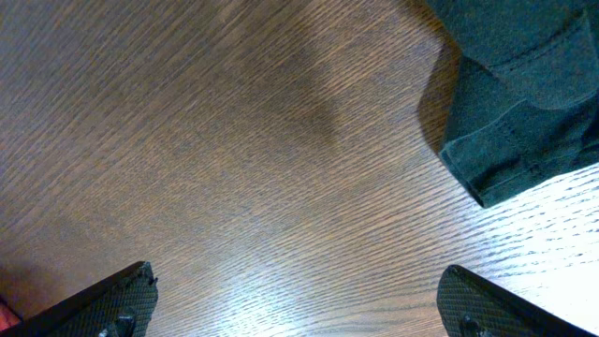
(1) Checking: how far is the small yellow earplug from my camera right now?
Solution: I can't see the small yellow earplug here.
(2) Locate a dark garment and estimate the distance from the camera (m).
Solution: column 524, row 84, 0.097 metres
